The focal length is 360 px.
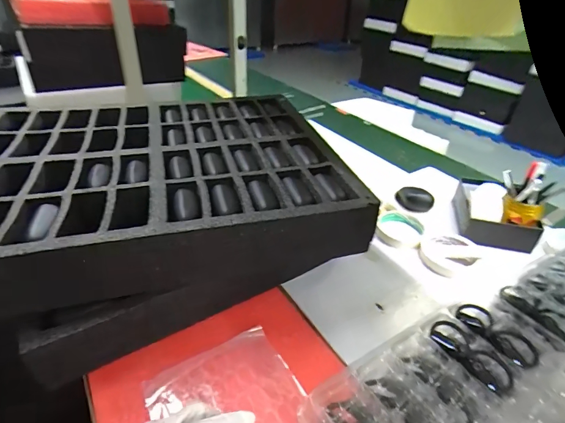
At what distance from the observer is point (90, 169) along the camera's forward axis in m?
0.507

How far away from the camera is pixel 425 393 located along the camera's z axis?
0.349 meters

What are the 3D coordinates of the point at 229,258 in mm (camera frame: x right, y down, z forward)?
(-64, 57, 436)

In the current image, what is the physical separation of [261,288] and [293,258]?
0.248 ft

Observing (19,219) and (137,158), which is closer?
(19,219)

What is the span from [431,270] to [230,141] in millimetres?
390

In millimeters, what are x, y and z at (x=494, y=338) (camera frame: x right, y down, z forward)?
(226, 136, 384)

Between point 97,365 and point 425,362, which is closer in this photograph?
point 425,362

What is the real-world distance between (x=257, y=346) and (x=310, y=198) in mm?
196

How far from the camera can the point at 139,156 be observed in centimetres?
53.4

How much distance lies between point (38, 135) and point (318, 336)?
54.4 cm

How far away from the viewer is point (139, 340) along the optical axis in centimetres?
43.6

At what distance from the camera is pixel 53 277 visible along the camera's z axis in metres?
0.374

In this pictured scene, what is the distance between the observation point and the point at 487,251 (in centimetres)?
60.8

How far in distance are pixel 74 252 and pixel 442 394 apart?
15.36 inches

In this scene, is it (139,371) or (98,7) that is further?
(98,7)

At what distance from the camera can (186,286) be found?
0.439m

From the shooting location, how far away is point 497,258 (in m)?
0.595

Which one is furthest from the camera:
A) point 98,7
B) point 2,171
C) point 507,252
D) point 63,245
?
point 98,7

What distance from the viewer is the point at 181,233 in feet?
1.290

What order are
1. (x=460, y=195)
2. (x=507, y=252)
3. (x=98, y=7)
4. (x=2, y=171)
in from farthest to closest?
(x=98, y=7) > (x=460, y=195) > (x=507, y=252) > (x=2, y=171)

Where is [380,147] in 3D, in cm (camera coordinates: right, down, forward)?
(29.7, -19.5, 109.2)

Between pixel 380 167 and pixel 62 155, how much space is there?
0.673 meters
